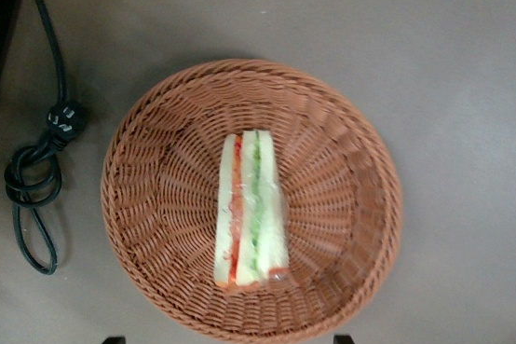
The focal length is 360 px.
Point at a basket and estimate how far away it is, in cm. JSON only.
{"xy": [166, 276], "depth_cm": 40.2}
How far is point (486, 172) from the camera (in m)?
0.36
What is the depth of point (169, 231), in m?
0.41
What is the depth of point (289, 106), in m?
0.35
